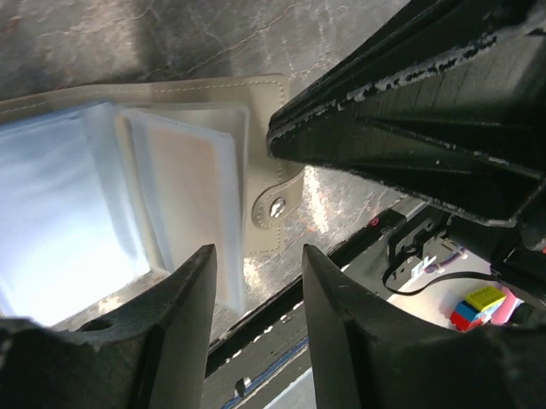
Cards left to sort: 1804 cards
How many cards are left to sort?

There are 1804 cards left to sort.

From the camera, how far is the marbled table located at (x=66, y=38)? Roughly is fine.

5 in.

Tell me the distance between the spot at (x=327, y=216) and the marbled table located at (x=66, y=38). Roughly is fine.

8 in.

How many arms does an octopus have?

An octopus has eight arms.

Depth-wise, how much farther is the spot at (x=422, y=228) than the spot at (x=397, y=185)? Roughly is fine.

10 in.

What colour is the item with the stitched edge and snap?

It is beige.

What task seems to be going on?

The robot seems to be handling the clear sleeves of an open card holder.

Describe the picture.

Black gripper fingers are over an open beige stitched case with clear plastic sleeves on a grey marbled surface, with another robot gripper and some colourful blocks nearby.

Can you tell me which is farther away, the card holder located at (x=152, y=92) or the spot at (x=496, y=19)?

The card holder located at (x=152, y=92).

